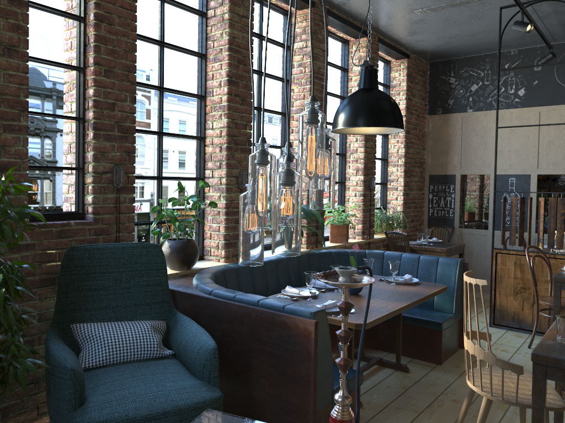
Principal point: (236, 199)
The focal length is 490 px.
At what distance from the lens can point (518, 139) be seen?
6.46m

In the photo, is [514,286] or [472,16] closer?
[514,286]

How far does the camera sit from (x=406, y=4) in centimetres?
495

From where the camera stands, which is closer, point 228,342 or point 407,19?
point 228,342

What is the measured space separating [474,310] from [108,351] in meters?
4.78

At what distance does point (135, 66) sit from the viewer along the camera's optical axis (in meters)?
3.18

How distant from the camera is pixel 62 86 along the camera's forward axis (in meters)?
2.95

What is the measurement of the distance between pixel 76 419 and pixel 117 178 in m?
1.47

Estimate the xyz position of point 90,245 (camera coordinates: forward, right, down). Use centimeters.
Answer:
(280, -84, 27)

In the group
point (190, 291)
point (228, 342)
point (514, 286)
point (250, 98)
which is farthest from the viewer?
point (514, 286)

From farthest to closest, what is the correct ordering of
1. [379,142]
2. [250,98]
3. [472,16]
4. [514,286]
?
1. [379,142]
2. [472,16]
3. [514,286]
4. [250,98]

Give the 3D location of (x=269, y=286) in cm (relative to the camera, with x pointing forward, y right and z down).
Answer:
(401, 28, 72)

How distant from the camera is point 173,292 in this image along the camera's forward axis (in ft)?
10.0

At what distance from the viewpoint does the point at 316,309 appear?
2476 millimetres

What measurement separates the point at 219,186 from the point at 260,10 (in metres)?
1.85

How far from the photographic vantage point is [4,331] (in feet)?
7.38

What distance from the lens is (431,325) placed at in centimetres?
400

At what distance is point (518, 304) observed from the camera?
4.92 metres

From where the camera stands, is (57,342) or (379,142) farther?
(379,142)

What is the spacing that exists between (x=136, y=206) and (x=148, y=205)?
114 mm

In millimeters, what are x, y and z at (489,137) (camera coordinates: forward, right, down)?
(6683, 3480, -840)

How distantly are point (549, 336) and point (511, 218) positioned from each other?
2.90 meters

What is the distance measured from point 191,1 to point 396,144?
3.90 m
